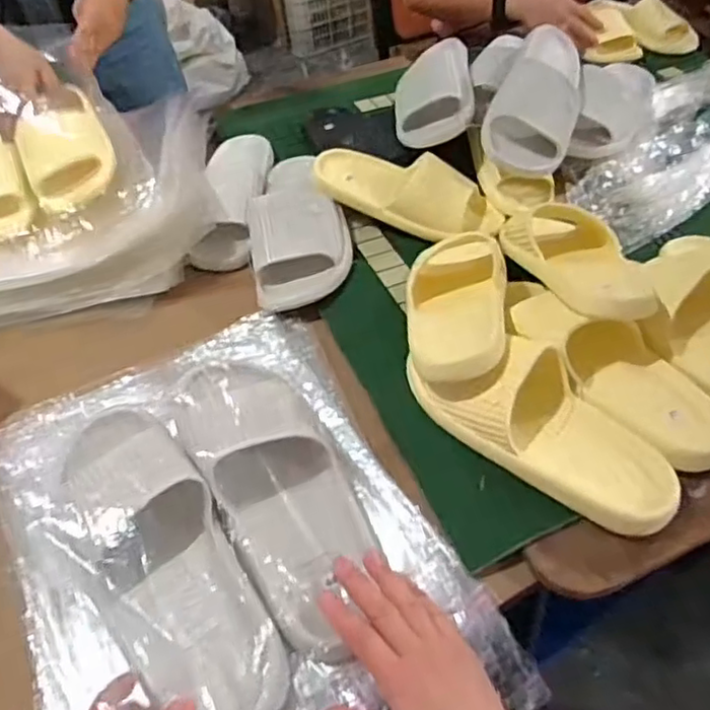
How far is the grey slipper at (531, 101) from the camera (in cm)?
88.2
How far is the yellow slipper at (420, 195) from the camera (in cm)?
87.7
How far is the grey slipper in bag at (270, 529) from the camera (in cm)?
56.5
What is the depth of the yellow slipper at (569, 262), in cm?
75.6
